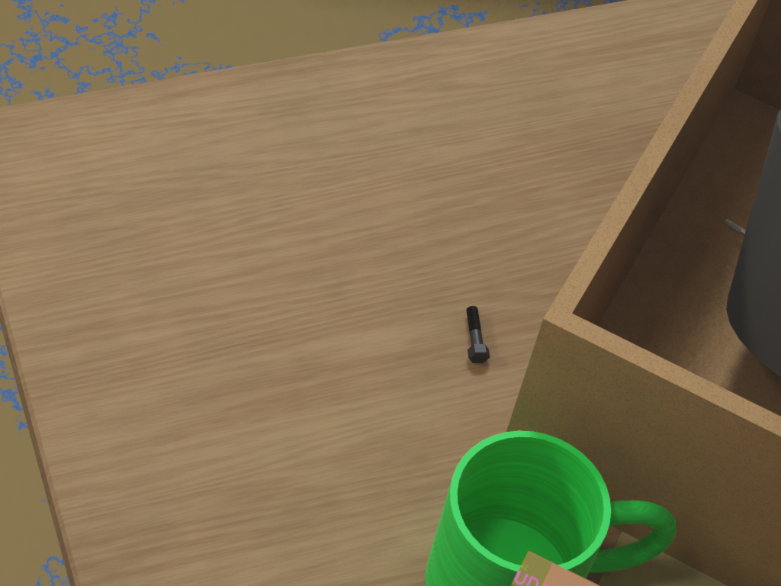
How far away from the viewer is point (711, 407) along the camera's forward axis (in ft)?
2.353

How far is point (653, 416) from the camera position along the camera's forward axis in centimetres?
74.1

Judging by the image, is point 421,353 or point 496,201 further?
point 496,201

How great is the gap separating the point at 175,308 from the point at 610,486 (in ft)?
0.750

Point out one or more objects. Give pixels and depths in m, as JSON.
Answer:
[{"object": "mug", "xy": [535, 514], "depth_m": 0.794}]

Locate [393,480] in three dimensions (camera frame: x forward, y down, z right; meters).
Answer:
(0.815, 0.087, 0.001)

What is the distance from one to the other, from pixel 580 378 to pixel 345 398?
0.138 m

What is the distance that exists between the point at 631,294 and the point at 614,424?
0.147 meters

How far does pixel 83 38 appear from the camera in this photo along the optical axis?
217.1 centimetres

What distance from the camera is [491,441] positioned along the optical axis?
2.439 feet

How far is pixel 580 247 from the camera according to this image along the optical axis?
2.987 feet

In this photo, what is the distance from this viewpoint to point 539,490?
778mm

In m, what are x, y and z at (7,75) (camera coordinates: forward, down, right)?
(2.121, -0.263, -0.462)

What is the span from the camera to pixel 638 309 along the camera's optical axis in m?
0.886

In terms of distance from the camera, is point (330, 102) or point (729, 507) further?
point (330, 102)

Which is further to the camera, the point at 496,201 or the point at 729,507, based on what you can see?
the point at 496,201

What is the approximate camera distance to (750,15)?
86.1 cm

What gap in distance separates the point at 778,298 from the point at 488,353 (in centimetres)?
15.0
